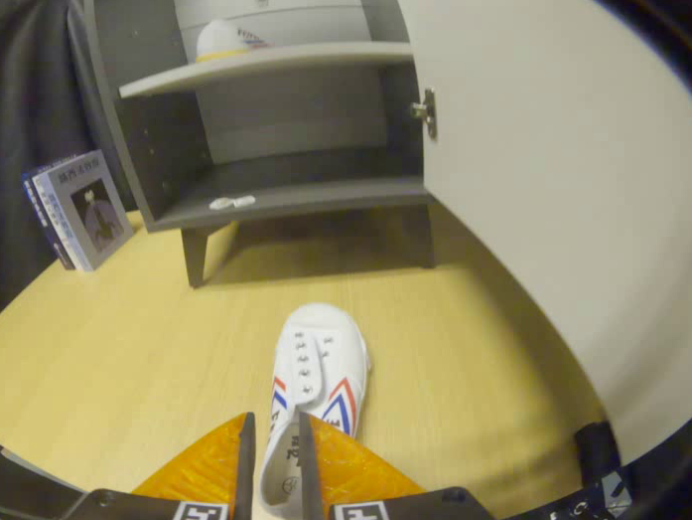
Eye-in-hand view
1. Let me know the depth of pixel (336, 204). (Unit: inches) Answer in JSON.
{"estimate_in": 14.1}
2. Estimate the distance that separates the wooden tabletop at (116, 357) and pixel (290, 373). (Unit: inches) Answer in JSON.
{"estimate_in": 9.5}
3. Out of the wooden tabletop at (116, 357) and pixel (84, 176), which one is the farther away? Answer in JSON.
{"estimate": "pixel (84, 176)"}
4. What is the distance between the camera and pixel (484, 283) (inches)? Answer in JSON.
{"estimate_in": 16.3}
5. camera-to-pixel (136, 301) minus camera-to-pixel (290, 373) (inches)? Answer in JSON.
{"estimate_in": 6.4}
6. Do you think pixel (541, 325) or pixel (152, 237) is closer to the camera? Answer in JSON.
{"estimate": "pixel (541, 325)"}
7. Find the real distance, not the image one, between pixel (336, 204) and pixel (84, 176). (Unit: inches) Answer in JSON.
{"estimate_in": 19.6}
